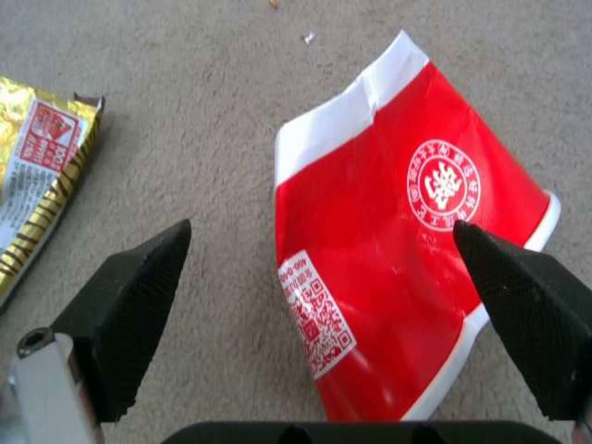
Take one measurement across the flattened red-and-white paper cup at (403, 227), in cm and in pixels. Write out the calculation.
Real span ≈ 13.3 cm
Opposite edges: (298, 325), (498, 139)
Apparent span = √((498 - 298)² + (325 - 139)²) = 273 px
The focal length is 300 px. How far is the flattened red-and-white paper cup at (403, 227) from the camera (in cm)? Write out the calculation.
Distance from the camera = focal length · real span / apparent span = 300 · 13.3 / 273 = 14.6 cm
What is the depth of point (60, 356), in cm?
6.5
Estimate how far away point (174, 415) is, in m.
0.156
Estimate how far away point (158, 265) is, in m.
0.098
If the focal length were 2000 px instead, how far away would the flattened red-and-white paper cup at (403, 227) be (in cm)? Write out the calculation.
Distance from the camera = focal length · real span / apparent span = 2000 · 13.3 / 273 = 97.4 cm
